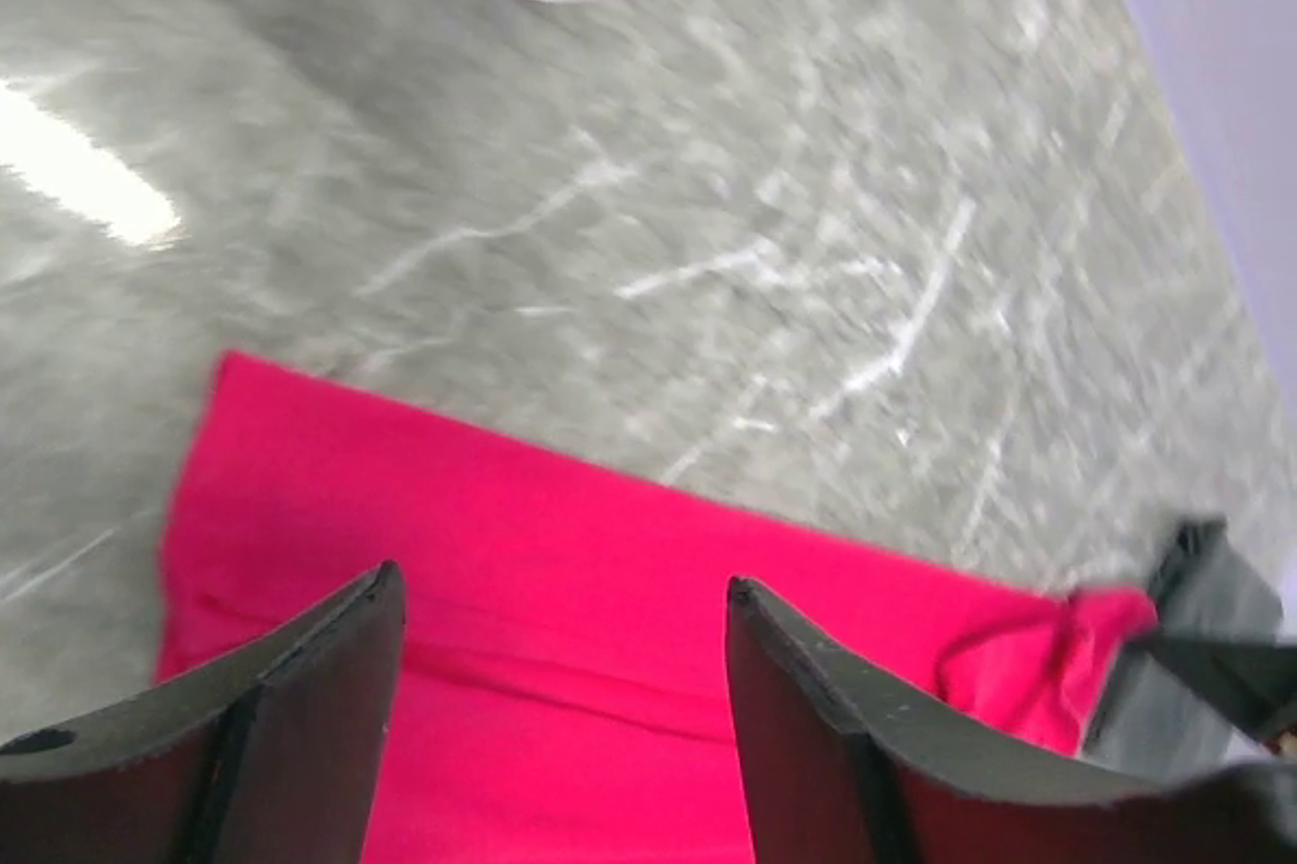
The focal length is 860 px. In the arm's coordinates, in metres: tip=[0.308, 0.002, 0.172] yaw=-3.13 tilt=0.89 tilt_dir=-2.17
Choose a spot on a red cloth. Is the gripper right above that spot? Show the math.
Red cloth: pixel (560, 806)
Spot straight below the gripper: (301, 464)
Error right in the image: about 0.100 m
Error up in the image: about -0.155 m
Image right, in the arm's axes = (cos(yaw), sin(yaw)) = (cos(-3.13), sin(-3.13)) = (-1.000, -0.012)
Image up, in the arm's axes = (-sin(yaw), cos(yaw)) = (0.012, -1.000)
Move = error right * image right + error up * image up = 0.100 * (-1.000, -0.012) + (-0.155) * (0.012, -1.000) = (-0.102, 0.154) m
New position = tip + move = (0.308, 0.002) + (-0.102, 0.154) = (0.206, 0.156) m
Distance to move = sqrt((-0.102)^2 + 0.154^2) = 0.185 m
Lined up (within 0.02 m)? 0.185 >= 0.02, so no
